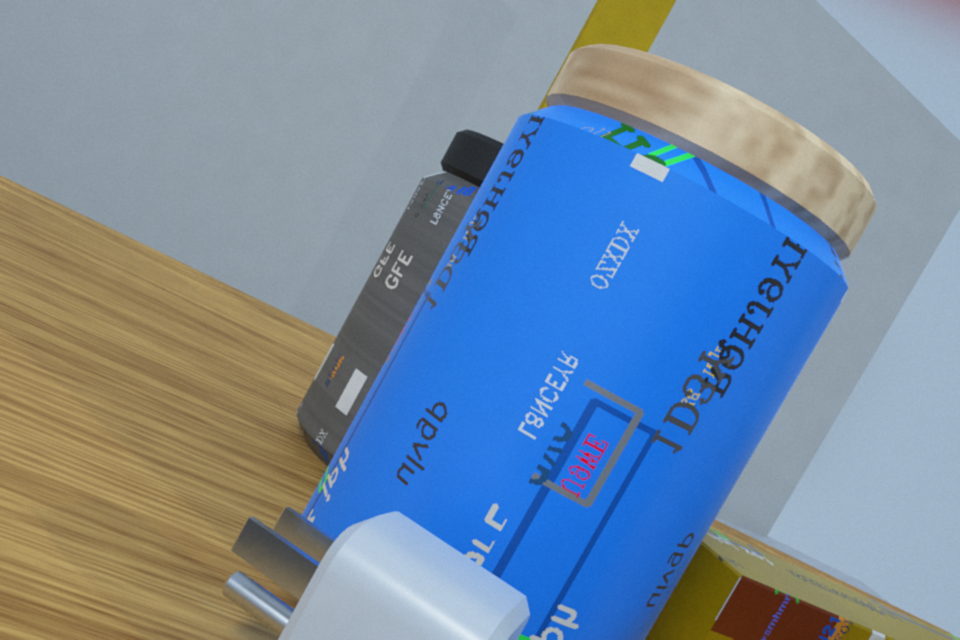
the depth at the surface at column 224, row 386?
a: 315 mm
b: 181 mm
c: 104 mm
d: 60 mm
a
does the surface at column 853, row 614 exceed 150 mm in distance from the camera
a: No
b: Yes
b
Say how much deeper the surface at column 789, row 461 sits than the jar at column 606, row 340.
a: 5269 mm
b: 9478 mm
a
